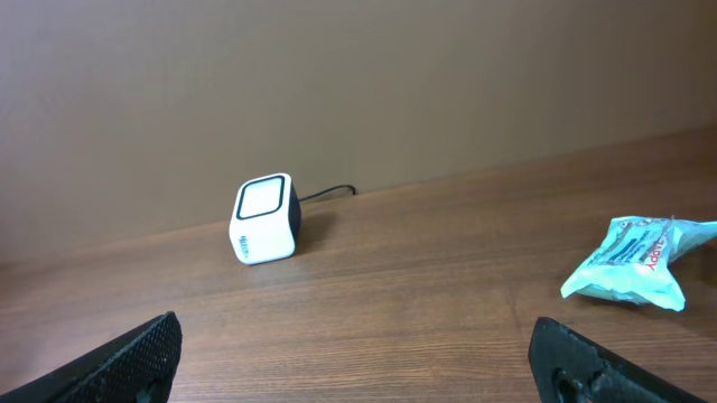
Q1. What is the Euclidean distance from the gripper fingertips to the teal packet at (x=634, y=261), in inches?
A1. 12.1

